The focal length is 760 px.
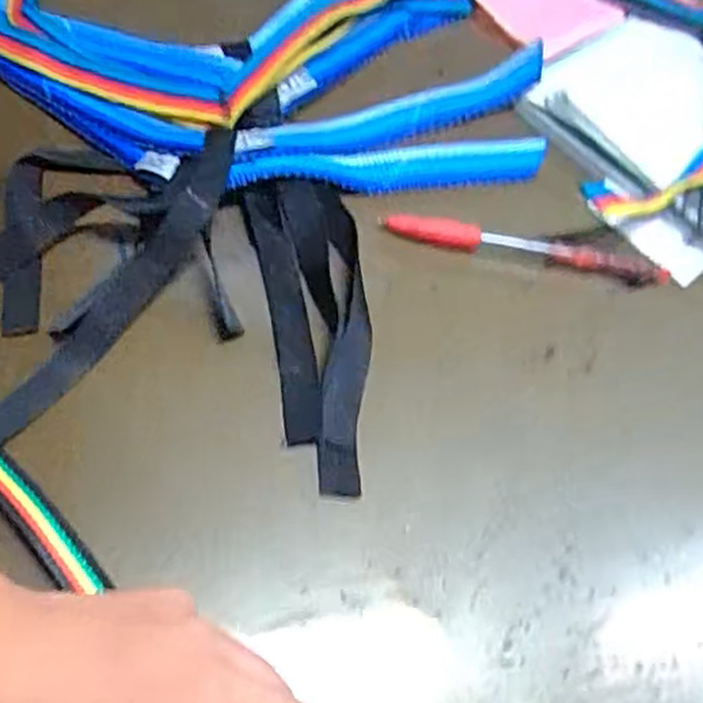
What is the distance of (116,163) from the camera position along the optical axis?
0.373 m

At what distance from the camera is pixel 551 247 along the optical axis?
0.391 meters

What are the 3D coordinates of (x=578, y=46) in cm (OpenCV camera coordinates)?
(12.2, -17.0, 47.6)

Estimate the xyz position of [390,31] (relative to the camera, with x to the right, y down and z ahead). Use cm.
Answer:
(1.7, -18.0, 45.9)

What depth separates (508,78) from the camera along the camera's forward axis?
43.8 cm

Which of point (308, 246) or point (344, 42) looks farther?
point (344, 42)

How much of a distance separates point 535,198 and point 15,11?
0.294 meters

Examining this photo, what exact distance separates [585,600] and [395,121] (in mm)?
255

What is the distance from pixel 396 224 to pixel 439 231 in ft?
0.068

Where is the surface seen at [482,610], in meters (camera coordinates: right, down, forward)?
(0.047, 0.100, 0.298)

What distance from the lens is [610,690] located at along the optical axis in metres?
0.292

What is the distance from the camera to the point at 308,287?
1.139 ft

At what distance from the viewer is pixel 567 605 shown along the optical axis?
30.5cm

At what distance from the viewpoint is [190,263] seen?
341 millimetres

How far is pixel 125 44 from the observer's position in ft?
1.317

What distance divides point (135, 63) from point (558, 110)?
21.9 cm

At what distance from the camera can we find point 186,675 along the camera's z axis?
0.209 metres

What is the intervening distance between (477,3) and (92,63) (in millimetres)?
228

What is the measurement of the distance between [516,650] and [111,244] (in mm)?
242
